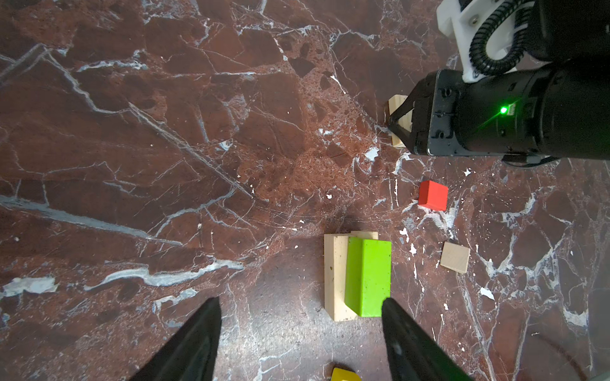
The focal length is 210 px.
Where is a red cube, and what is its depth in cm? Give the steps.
Pixel: (433, 192)
Edge pixels: (419, 193), (447, 197)
Apparent size = √((447 - 419)² + (197 - 193)²) = 28 px
Real size ≈ 3.6 cm
Depth = focal length · real size / apparent size = 210 · 3.6 / 28 = 27.0 cm
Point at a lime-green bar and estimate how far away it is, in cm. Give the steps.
Pixel: (369, 253)
Edge pixels: (346, 276), (390, 278)
Apparent size = √((390 - 346)² + (278 - 276)²) = 44 px
Real size ≈ 3.9 cm
Depth = focal length · real size / apparent size = 210 · 3.9 / 44 = 18.6 cm
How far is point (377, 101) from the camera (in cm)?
28.0
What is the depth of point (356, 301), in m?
0.185
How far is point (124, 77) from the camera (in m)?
0.203
